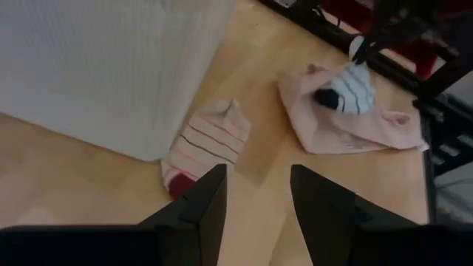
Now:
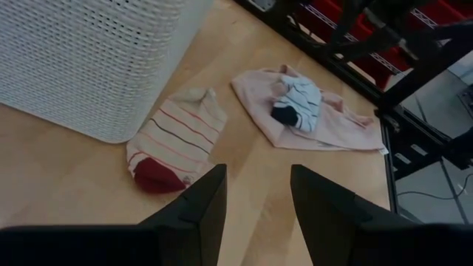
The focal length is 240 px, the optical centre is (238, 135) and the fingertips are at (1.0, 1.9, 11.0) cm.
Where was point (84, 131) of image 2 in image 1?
[123, 151]
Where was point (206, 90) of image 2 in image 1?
[230, 101]
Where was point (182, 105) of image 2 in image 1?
[208, 119]
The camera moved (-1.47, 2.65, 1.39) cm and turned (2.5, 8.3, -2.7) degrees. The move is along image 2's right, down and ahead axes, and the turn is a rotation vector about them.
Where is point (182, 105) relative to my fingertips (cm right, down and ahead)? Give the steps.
In image 1: (208, 119)
Lens distortion: small
Without the rotation = (208, 119) rotated by (-2.5, -8.3, 2.7) degrees = (172, 127)
Disparity in y = 127 − 105 = 22 px
Pixels from centre = 127 − 135 = -8 px
Depth = (focal length × move down − pixels from centre × move ahead) ÷ disparity = (240 × 2.65 − (-8) × 1.39) ÷ 22 = (636 − (-11.12)) ÷ 22 = 647.12 ÷ 22 = 29.4 cm
Right of the camera = (x − centre x) × depth ÷ focal length = (182 − 238) × 29.4 ÷ 240 = -6.9 cm
Down from the camera = (y − centre y) × depth ÷ focal length = (105 − 135) × 29.4 ÷ 240 = -3.7 cm
From the fingertips = (right, down, depth) − fingertips = (-6.9, -3.7, 29.4) − (1.0, 1.9, 11.0) = (-7.9, -5.6, 18.4) cm
Between the fingers? no
